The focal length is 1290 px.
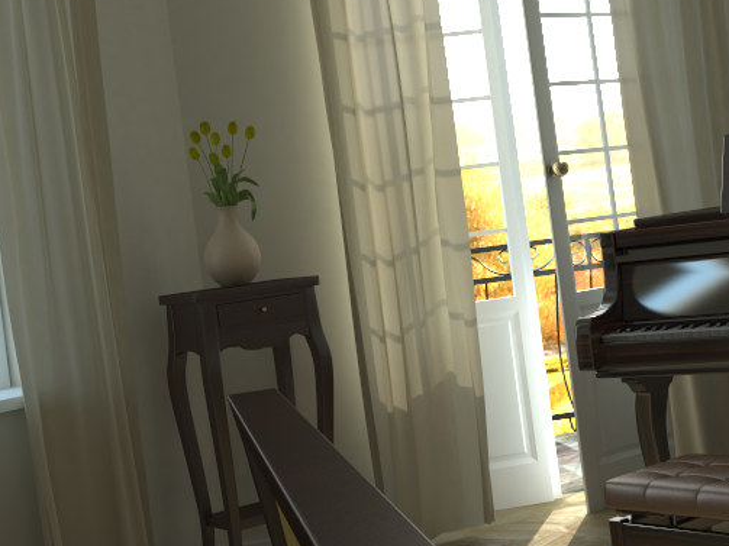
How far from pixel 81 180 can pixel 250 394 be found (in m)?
3.17

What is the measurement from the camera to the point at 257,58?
5087 millimetres

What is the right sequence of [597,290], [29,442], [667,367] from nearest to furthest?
1. [667,367]
2. [29,442]
3. [597,290]

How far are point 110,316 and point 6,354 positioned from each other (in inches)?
21.0

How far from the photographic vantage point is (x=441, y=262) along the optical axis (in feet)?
16.9

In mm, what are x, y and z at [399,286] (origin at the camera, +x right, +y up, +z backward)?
(135, -50, -4990)

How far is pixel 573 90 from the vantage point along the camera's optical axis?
17.7 feet

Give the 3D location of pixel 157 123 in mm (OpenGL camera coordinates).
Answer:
(-799, 576, -4930)

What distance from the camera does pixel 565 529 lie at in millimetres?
5084

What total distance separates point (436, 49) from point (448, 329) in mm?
1110

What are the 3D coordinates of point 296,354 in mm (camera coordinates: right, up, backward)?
(-271, -322, -5120)

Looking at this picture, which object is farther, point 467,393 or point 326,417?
point 467,393

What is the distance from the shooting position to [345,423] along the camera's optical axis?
5153 mm

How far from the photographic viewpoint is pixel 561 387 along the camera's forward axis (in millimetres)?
12795

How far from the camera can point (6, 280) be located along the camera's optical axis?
4.08m

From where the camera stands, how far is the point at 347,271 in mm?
5020

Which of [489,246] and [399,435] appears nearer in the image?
[399,435]

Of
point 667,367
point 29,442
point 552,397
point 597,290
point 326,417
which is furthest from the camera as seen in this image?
point 552,397

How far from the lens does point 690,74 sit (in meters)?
5.23

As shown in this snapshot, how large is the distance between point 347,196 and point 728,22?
180 cm

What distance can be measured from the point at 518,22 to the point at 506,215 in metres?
7.53

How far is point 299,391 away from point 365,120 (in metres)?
1.11

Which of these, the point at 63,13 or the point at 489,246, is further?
the point at 489,246
